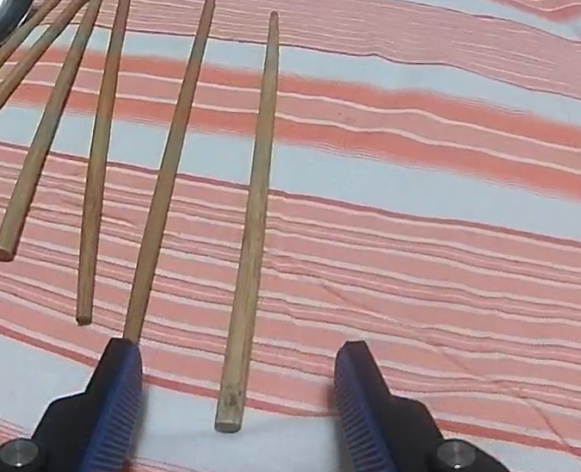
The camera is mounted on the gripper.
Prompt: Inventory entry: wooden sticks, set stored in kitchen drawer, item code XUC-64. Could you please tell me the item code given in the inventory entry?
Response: The item code is XUC-64.

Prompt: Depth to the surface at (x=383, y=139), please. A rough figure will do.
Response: 21 cm

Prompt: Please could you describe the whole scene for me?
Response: Several slender, tapered wooden sticks are spread out across the left and middle of a striped cloth in red, pink and white. Two dark gripper fingers reach in from the bottom, one on each side of the rightmost stick. The right side of the cloth is mostly empty, and part of a dark, rounded object shows in the top left corner.

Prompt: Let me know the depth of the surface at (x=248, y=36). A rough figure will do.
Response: 26 cm

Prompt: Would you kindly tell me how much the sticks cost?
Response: I'm sorry, but the photo can't show what they cost.

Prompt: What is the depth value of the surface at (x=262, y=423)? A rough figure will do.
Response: 13 cm

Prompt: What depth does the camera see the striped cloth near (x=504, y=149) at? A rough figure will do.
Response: 21 cm

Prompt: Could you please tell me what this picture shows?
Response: It shows several thin wooden sticks, which look like chopsticks, lying on a red and white striped cloth, with two dark gripper fingers at the bottom edge.

